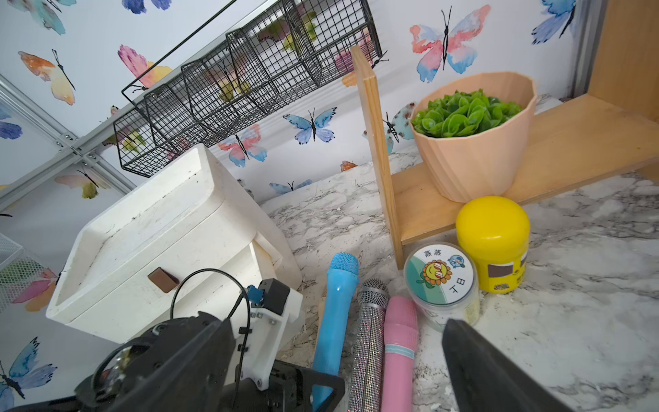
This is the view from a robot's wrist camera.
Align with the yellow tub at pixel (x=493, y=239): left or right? right
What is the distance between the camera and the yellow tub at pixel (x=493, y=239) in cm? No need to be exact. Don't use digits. twenty-six centimetres
